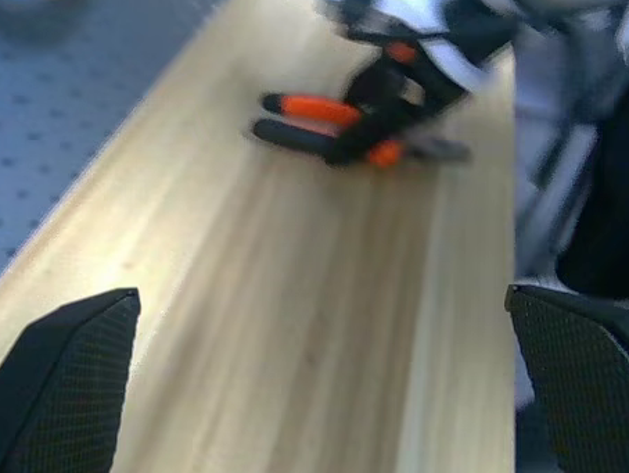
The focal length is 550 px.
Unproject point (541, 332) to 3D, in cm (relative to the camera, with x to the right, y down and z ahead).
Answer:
(3.9, 1.7, 9.6)

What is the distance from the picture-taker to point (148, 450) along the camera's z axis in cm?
24.2

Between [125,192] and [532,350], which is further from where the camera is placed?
[125,192]

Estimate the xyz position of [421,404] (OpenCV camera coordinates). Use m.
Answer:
(0.054, 0.085, 0.278)

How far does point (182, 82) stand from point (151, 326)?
0.23m

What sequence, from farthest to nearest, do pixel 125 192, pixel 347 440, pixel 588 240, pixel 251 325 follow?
pixel 588 240, pixel 125 192, pixel 251 325, pixel 347 440

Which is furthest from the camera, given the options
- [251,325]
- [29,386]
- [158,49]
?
[158,49]

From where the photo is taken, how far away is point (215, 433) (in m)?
0.25

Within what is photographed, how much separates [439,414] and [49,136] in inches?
10.31

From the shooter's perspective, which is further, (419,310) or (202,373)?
(419,310)

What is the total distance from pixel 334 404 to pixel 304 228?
0.394 feet

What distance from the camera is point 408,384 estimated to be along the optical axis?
28.5cm

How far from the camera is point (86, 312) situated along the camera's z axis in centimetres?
8.2

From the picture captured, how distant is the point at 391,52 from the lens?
327 mm

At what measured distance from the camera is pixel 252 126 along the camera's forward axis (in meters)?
0.41

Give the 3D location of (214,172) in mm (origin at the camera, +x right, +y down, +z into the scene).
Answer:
(-69, -43, 373)

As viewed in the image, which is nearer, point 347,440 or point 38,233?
point 347,440

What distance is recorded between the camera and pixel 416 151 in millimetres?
404

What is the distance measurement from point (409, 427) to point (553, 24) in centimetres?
21.8

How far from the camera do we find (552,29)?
11.49 inches

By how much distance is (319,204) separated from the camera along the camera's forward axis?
14.39 inches

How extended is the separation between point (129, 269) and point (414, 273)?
6.63 inches

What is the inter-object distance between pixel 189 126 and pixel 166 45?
84mm
